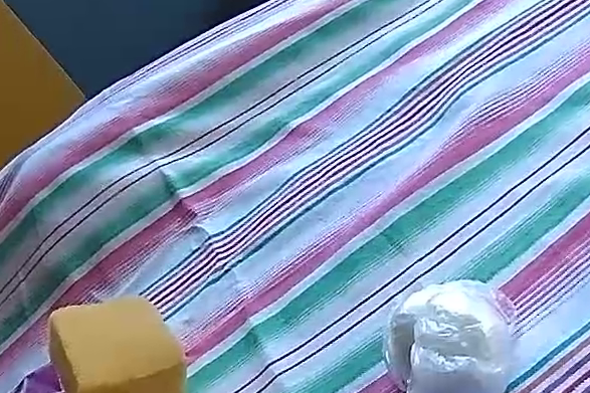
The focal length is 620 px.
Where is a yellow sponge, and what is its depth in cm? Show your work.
Pixel: (118, 357)
Endpoints: (58, 372), (182, 352)
Size in pixels = sqrt((182 - 58)^2 + (372 - 352)^2) = 126 px
Actual size: about 5.7 cm
Distance = focal length * actual size / size in pixels = 620 * 5.7 / 126 = 28.0 cm
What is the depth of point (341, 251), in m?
0.30
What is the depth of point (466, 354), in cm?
19.3
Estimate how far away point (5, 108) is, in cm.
80.1
